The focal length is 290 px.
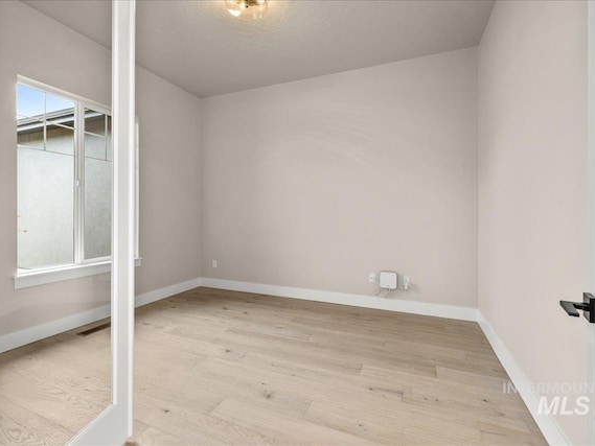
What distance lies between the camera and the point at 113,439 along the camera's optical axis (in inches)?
52.5

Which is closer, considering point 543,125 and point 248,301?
point 543,125

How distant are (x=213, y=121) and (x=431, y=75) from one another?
3008 mm

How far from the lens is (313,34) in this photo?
2.89m

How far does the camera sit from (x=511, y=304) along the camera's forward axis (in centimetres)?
202

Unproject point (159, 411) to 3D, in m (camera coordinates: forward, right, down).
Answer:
(1.65, -0.79, 1.07)

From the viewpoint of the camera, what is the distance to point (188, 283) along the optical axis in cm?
428

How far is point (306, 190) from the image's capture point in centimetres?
384

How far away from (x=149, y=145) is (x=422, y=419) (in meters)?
3.89

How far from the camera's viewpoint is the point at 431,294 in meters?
3.26

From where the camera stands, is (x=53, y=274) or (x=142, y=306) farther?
(x=142, y=306)

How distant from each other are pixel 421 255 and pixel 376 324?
3.12 ft

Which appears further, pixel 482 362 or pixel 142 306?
pixel 142 306

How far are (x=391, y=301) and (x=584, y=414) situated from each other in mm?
2244

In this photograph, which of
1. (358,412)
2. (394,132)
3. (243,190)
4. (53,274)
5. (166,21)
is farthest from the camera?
(243,190)

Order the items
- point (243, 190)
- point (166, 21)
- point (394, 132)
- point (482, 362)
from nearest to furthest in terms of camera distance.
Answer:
point (482, 362)
point (166, 21)
point (394, 132)
point (243, 190)

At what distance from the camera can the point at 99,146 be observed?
4.48ft

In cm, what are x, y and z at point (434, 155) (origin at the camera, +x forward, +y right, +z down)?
(323, 152, -76)

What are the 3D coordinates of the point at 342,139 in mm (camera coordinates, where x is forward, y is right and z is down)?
(3636, 563, -1048)

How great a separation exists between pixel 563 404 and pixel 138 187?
403 cm

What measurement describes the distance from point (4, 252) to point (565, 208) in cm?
224

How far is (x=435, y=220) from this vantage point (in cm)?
324

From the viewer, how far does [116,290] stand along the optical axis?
4.41 ft
